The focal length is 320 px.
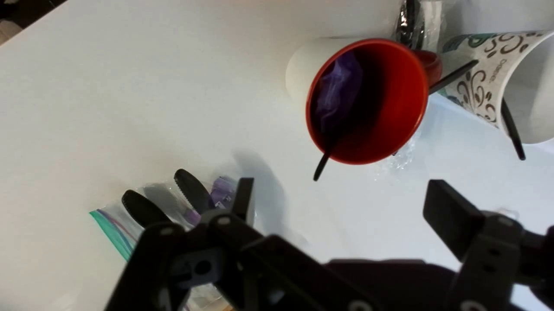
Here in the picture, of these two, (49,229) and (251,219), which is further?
(49,229)

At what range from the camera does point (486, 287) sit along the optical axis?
0.248 ft

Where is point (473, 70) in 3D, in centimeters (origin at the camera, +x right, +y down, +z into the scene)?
(15.8, -7.1, 25.9)

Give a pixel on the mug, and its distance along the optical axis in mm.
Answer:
[368, 100], 276 mm

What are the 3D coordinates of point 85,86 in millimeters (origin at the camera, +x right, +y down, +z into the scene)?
(-169, -61, 276)

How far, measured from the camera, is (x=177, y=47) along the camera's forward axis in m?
0.277

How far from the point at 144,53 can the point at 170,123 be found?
0.215 feet

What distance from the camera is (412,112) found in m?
0.234

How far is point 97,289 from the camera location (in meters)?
0.368

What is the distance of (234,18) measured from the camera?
0.904 feet

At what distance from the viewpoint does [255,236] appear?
104 mm

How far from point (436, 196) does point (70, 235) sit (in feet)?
1.150

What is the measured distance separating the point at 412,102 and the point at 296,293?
7.72 inches

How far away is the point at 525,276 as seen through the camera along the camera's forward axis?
11.4cm

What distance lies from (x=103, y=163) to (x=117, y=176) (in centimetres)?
1.8

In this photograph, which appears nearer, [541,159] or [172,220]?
[172,220]

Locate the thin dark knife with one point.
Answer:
(320, 166)

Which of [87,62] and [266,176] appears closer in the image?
[87,62]

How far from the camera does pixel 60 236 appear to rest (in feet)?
1.085
